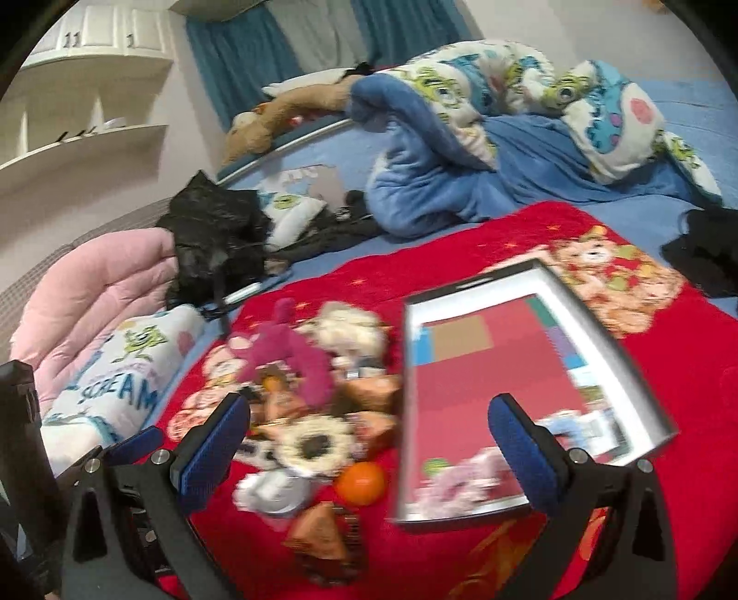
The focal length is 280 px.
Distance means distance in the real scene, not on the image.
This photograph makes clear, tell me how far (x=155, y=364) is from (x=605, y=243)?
953 millimetres

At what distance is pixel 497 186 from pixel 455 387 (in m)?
0.654

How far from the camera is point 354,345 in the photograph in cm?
31.7

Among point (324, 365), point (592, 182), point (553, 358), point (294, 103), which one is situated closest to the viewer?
point (553, 358)

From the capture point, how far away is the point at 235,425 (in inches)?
3.60

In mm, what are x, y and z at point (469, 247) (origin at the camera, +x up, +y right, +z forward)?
(141, 216, 569)

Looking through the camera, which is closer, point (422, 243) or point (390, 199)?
point (422, 243)

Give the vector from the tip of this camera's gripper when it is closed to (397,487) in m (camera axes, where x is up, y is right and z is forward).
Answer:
(-0.088, 0.020, 0.047)

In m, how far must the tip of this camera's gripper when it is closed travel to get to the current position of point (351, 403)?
0.159

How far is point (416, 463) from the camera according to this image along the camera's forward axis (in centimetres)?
21.7

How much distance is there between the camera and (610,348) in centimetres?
19.4

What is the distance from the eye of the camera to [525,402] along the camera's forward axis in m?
0.219

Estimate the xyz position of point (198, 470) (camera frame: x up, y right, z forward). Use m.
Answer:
(-0.046, -0.050, 0.063)

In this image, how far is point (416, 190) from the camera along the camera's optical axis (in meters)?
0.738

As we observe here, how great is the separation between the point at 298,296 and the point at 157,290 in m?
0.710

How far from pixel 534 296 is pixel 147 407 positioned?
73.1 cm

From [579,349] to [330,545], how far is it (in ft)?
0.953

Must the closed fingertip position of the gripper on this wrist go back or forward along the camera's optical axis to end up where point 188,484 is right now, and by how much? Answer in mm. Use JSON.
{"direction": "back", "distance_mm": 72}

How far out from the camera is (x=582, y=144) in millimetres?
533

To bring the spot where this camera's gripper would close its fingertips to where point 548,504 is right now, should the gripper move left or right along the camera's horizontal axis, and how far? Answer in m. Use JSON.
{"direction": "right", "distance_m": 0.051}

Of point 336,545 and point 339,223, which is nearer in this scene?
point 336,545

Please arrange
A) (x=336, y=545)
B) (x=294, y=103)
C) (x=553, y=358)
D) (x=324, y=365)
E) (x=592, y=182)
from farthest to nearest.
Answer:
(x=294, y=103), (x=592, y=182), (x=324, y=365), (x=553, y=358), (x=336, y=545)

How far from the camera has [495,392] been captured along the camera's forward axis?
24.7 cm

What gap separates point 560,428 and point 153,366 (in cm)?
71.7

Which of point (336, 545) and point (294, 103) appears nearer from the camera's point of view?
point (336, 545)

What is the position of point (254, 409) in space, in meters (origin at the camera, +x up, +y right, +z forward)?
(-0.121, -0.142, 0.322)

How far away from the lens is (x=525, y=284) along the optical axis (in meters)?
0.363
